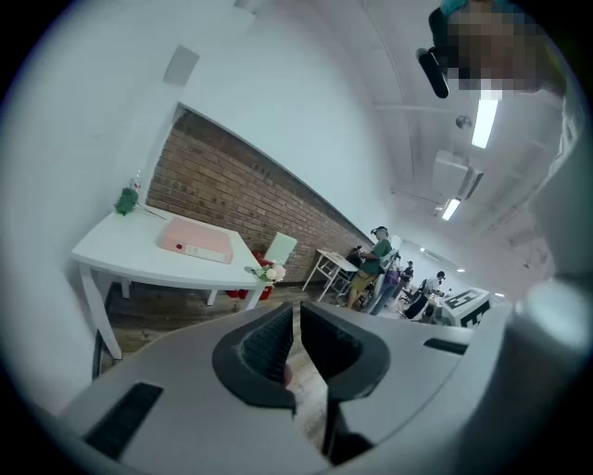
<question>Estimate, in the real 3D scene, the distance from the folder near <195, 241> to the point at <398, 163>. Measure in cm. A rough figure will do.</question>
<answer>about 366cm</answer>
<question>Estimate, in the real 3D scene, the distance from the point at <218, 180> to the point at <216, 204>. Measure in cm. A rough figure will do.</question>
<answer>about 20cm</answer>
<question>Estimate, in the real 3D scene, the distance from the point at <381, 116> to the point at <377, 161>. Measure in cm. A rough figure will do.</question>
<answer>about 78cm</answer>
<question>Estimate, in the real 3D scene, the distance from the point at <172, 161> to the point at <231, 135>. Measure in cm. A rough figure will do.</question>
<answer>about 49cm</answer>
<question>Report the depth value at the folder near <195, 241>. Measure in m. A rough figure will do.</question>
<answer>about 0.54m</answer>
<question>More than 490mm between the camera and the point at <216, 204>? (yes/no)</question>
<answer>yes</answer>
